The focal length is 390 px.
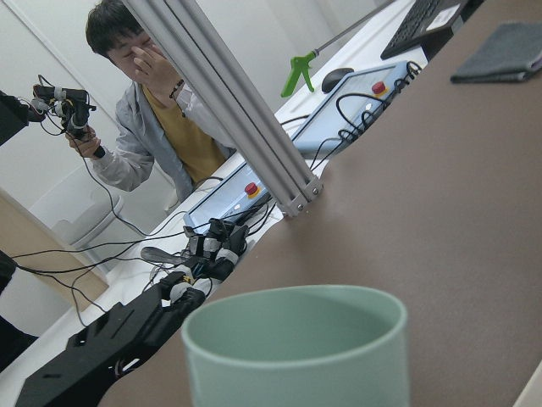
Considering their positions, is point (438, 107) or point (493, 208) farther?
point (438, 107)

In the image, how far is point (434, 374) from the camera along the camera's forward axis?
0.29m

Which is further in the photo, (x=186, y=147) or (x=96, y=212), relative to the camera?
(x=96, y=212)

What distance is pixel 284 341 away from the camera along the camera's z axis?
17.7 cm

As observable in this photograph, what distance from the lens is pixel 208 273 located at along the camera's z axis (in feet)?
2.44

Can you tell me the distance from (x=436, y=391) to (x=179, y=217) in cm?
92.2

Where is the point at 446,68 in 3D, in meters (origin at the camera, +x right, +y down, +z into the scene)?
(0.279, -0.217, 0.623)

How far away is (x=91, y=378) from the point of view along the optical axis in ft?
1.72

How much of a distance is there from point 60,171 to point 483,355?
2.26m

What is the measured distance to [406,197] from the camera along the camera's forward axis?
1.490 feet

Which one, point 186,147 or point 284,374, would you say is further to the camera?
point 186,147

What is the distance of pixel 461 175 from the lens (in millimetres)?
429

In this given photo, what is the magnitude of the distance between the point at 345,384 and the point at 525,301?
244 mm

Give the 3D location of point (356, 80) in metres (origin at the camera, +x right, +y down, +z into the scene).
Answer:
(0.220, -0.320, 1.008)

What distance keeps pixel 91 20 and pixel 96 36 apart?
1.52 inches

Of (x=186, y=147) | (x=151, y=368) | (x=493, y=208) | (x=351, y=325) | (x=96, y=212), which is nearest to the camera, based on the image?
(x=351, y=325)

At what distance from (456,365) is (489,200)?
0.17 metres

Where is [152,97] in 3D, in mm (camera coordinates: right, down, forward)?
(-387, -351, 1289)

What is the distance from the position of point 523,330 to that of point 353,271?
0.17m

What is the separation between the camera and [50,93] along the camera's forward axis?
0.98 meters

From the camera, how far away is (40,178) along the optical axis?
207.0 centimetres

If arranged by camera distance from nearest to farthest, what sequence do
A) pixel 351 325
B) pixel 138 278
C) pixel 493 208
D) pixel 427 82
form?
pixel 351 325
pixel 493 208
pixel 427 82
pixel 138 278

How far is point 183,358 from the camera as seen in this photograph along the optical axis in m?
0.48
